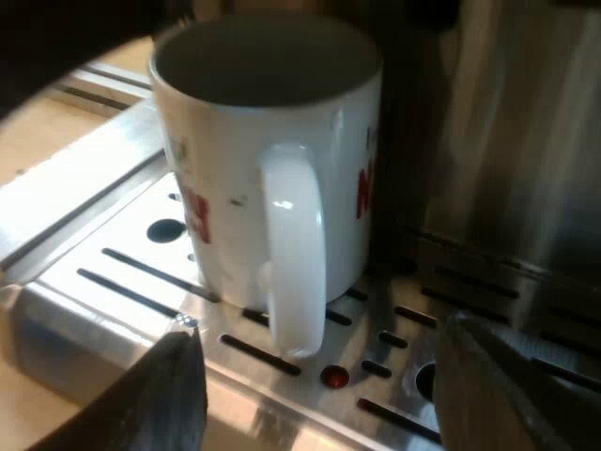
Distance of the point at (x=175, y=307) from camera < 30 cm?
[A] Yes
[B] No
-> A
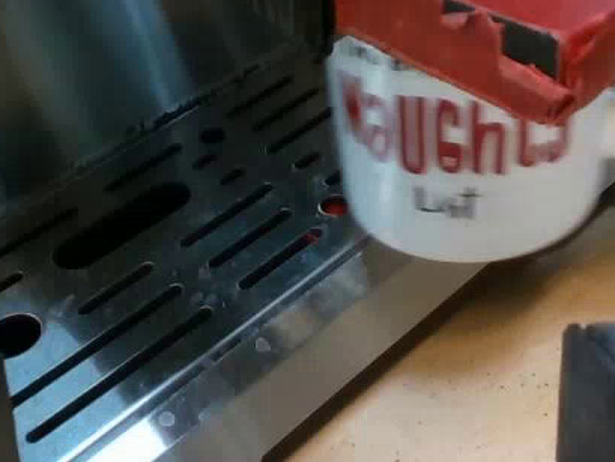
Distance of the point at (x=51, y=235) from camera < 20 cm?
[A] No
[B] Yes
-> A
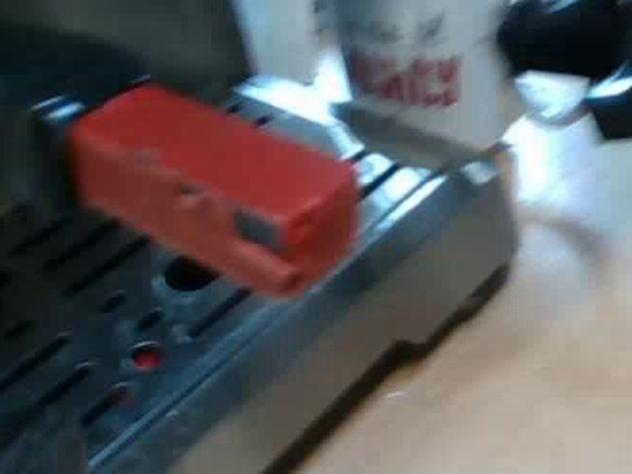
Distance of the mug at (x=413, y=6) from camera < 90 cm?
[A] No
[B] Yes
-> B
